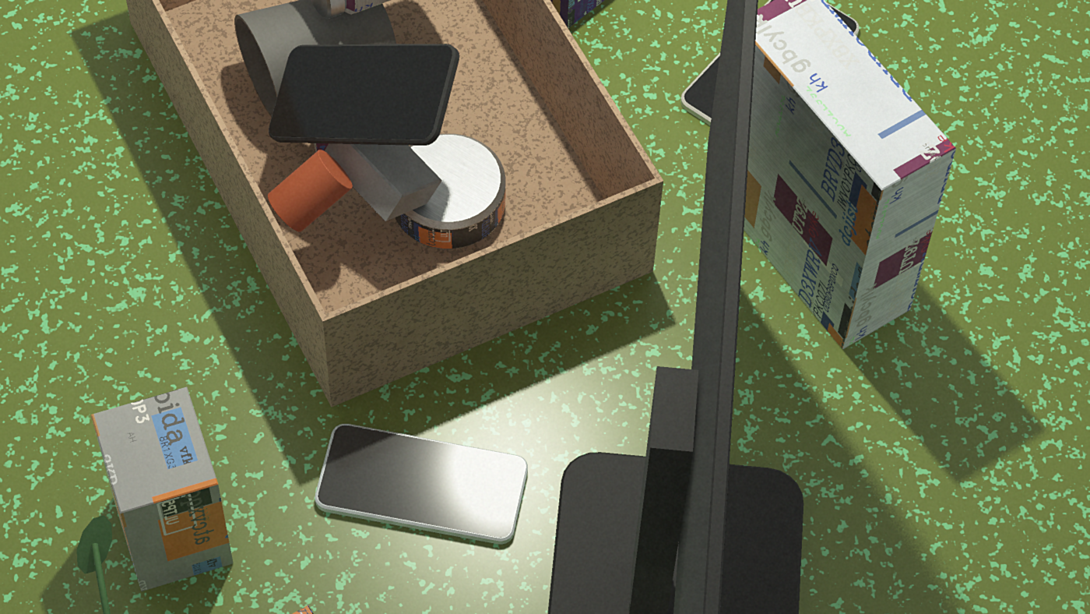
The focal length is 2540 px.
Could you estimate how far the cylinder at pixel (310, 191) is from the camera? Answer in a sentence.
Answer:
The estimated depth of the cylinder at pixel (310, 191) from the camera is 1.80 m.
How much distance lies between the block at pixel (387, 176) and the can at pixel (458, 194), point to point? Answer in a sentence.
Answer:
Measured point to point, the block at pixel (387, 176) and the can at pixel (458, 194) are 0.07 m apart.
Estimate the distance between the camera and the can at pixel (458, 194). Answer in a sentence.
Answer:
The can at pixel (458, 194) lies at roughly 1.86 m from the camera.
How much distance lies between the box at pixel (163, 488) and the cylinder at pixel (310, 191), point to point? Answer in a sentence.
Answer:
The actual distance between the box at pixel (163, 488) and the cylinder at pixel (310, 191) is close to 0.26 m.
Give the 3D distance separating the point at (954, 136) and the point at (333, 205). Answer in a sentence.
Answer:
Taking depth into account, the point at (954, 136) and the point at (333, 205) are 0.48 m apart.
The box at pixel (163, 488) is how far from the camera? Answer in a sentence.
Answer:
The distance from the camera to the box at pixel (163, 488) is 1.64 m.
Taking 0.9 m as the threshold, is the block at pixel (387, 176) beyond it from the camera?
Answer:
yes
